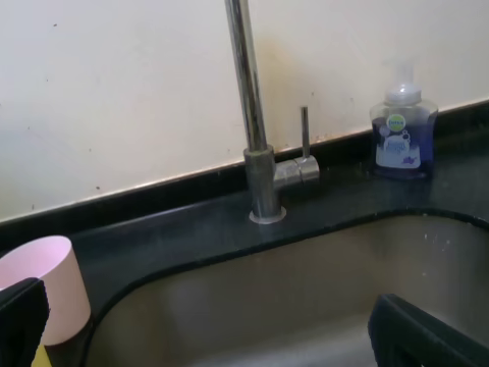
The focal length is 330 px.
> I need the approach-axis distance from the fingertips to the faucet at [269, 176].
30.8 cm.
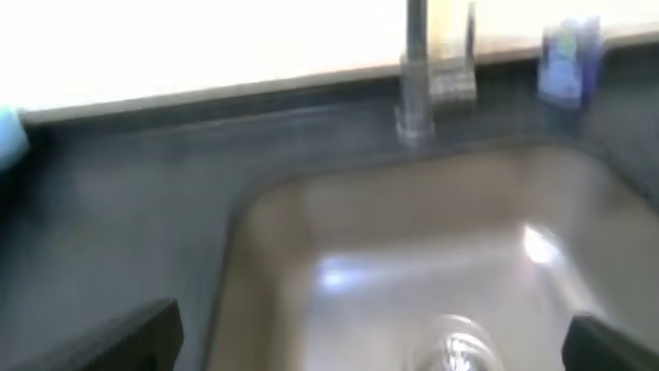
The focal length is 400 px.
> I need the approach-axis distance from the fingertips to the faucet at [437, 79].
41.4 cm.
